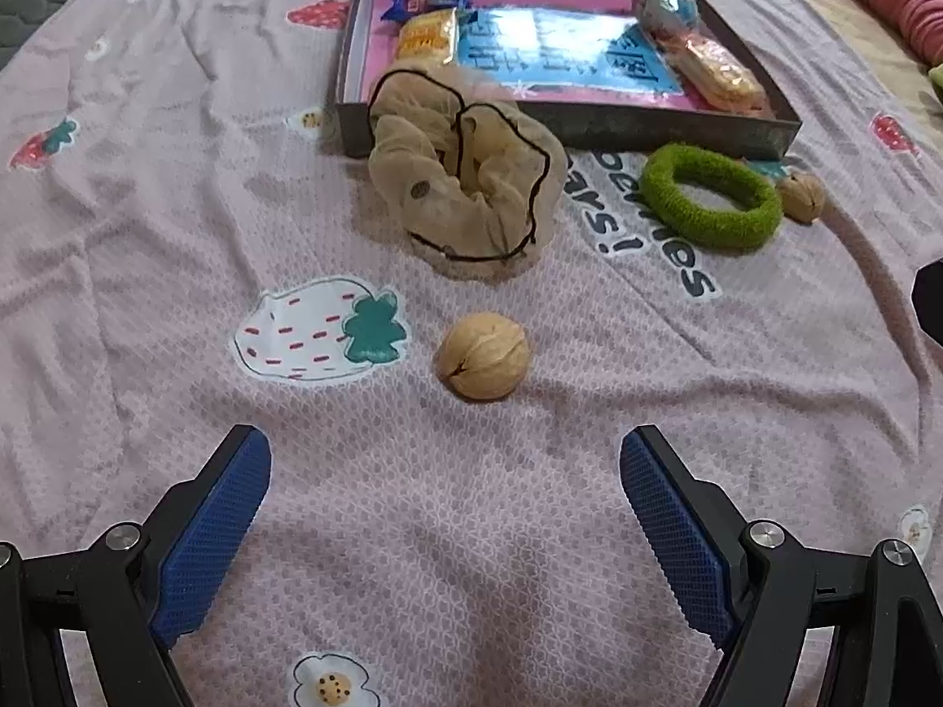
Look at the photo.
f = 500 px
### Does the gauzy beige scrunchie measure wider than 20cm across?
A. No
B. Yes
A.

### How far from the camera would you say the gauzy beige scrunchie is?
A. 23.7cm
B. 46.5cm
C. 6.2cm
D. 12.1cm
A.

